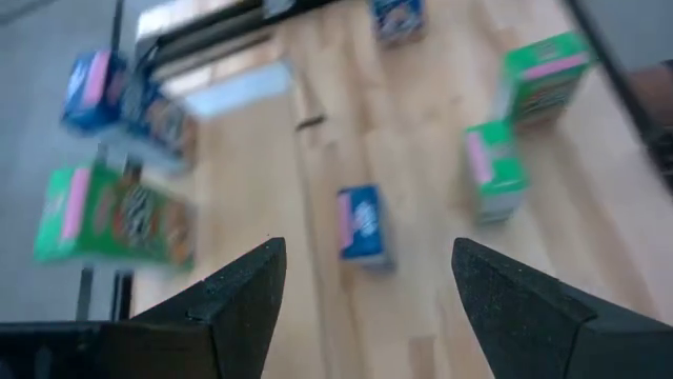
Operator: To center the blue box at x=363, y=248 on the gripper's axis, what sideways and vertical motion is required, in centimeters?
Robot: The sideways and vertical offset from the gripper's axis to the blue box at x=363, y=248 is 1.1cm to the right and 10.4cm down.
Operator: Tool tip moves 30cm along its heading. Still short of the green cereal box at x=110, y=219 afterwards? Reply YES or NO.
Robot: NO
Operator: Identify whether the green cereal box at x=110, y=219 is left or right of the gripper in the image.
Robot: I'd say left.
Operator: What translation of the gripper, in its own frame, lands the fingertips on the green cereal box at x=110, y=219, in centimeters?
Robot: It's 18.8cm to the left, 5.4cm down and 14.2cm forward.
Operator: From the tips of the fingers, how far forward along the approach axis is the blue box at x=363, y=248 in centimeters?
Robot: 18.7cm more.
